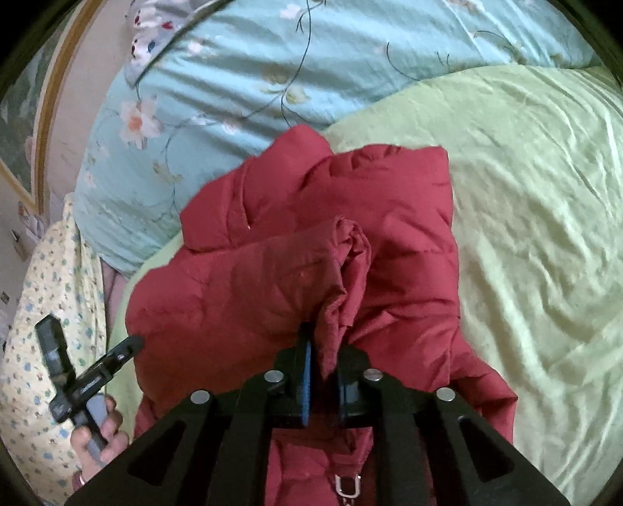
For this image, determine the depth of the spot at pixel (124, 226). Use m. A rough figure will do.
0.46 m.

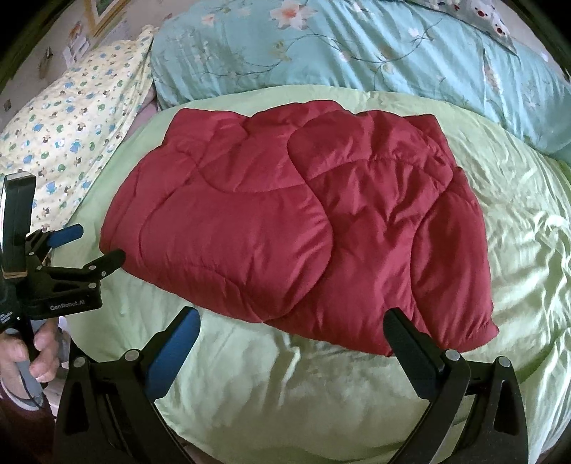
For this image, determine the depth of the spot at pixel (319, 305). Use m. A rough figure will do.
0.15 m.

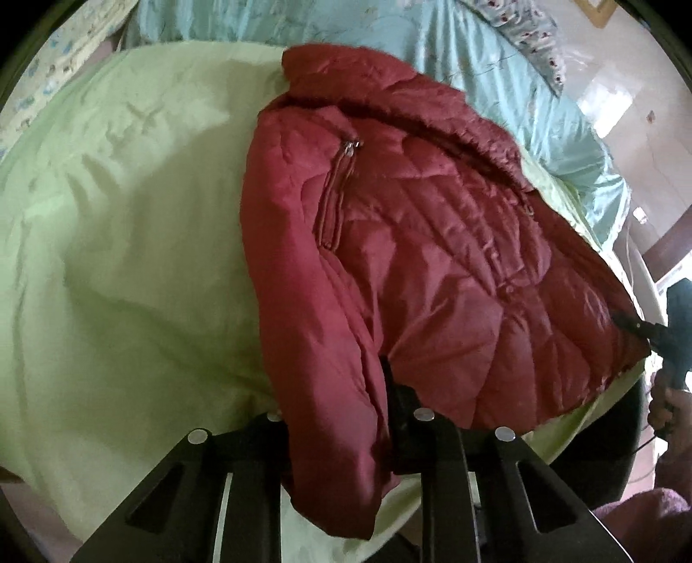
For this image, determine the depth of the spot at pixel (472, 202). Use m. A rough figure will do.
0.21 m.

